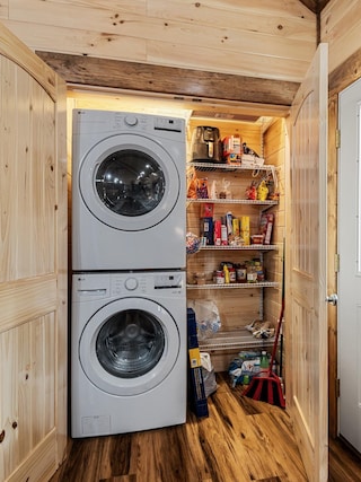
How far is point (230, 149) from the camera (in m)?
2.703
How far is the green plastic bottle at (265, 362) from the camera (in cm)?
258.7
